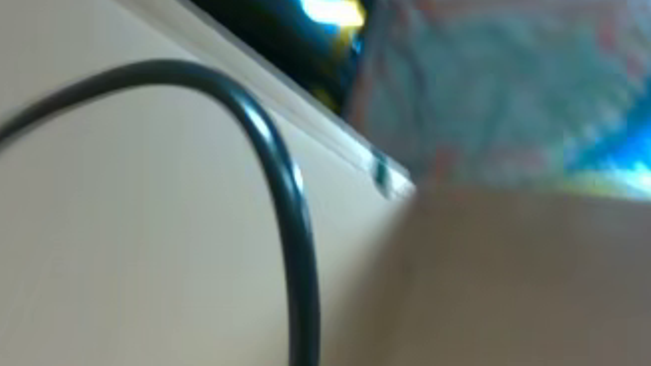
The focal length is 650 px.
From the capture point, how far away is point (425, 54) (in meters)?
2.70

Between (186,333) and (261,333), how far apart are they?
4.51 inches

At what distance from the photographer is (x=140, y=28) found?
0.54 metres

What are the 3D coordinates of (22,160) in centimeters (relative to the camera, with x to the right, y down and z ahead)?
(-22.5, -1.7, 47.2)

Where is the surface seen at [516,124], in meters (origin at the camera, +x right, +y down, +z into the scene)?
(0.701, -0.216, 2.390)

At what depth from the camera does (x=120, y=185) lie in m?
0.54

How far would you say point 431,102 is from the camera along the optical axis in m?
2.61

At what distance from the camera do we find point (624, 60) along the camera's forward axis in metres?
2.25

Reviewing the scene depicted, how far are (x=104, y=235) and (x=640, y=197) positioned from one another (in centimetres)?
65.0

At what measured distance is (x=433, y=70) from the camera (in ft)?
8.72

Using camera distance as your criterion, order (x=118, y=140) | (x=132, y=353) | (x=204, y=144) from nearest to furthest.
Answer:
(x=118, y=140)
(x=132, y=353)
(x=204, y=144)

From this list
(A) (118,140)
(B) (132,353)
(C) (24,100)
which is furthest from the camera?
(B) (132,353)

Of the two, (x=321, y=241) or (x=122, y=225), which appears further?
(x=321, y=241)

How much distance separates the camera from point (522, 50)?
8.116ft

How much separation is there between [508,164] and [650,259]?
1589 mm

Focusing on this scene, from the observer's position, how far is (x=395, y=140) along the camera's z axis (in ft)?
8.66

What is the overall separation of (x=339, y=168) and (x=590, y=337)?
1.229ft

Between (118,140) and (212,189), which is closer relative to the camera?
(118,140)

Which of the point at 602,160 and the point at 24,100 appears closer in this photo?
the point at 24,100

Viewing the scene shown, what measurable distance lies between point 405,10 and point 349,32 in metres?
0.29

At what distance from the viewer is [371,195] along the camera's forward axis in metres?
0.87

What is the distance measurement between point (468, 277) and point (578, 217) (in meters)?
0.17

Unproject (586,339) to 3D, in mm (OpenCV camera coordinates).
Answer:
(323, 194, 808)
